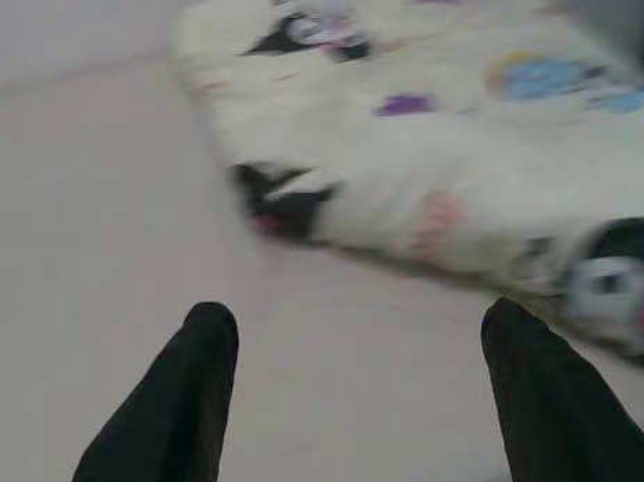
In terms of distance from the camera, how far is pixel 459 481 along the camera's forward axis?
0.45 m

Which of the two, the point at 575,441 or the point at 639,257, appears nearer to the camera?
the point at 575,441

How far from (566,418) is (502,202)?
0.44 meters

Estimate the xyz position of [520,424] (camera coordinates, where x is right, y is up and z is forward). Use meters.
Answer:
(0.031, -0.028, 0.088)

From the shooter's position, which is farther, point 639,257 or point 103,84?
point 103,84

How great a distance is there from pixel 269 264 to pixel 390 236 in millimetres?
139

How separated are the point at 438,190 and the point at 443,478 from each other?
24.4cm

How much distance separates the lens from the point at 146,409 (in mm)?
72

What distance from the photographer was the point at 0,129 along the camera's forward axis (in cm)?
84.5

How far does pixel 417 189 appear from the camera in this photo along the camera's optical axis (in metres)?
0.53

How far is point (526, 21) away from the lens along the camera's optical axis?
89.7 cm

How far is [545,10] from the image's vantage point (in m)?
0.92

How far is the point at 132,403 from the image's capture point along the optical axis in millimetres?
73

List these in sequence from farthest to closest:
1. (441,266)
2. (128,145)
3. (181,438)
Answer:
(128,145) → (441,266) → (181,438)

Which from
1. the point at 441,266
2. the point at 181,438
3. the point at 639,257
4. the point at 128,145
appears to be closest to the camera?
the point at 181,438

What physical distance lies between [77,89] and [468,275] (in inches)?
27.48

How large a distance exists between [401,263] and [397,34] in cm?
45.2

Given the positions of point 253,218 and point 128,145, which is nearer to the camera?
point 253,218

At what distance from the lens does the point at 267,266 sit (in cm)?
61.1

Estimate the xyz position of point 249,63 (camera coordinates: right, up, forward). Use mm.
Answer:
(-106, 260, 826)

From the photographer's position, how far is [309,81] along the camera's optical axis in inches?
30.50

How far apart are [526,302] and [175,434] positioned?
522 mm

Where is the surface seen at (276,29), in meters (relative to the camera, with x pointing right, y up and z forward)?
(-0.072, 0.332, 0.888)
